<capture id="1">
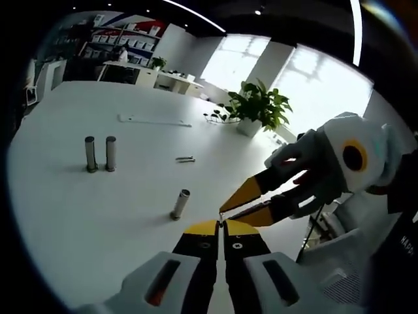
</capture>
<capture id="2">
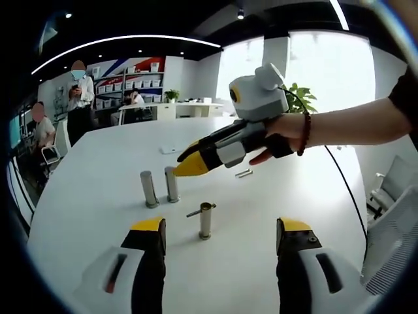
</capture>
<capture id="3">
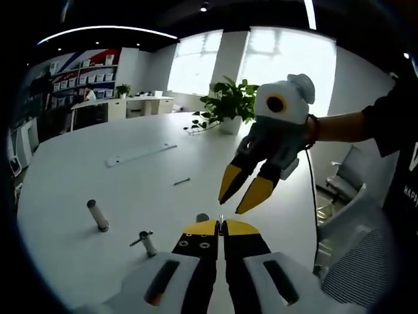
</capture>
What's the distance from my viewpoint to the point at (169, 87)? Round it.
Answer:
roughly 389 cm
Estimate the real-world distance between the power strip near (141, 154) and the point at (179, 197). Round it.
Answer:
roughly 25 cm
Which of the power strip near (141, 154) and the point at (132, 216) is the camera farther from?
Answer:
the power strip near (141, 154)
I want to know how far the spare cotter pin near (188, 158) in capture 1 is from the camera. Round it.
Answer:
roughly 37 cm
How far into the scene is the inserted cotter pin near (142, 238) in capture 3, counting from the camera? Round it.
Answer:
roughly 14 cm
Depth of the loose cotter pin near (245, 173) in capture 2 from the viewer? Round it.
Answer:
roughly 36 cm
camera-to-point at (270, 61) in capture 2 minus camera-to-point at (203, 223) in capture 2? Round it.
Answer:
roughly 214 cm
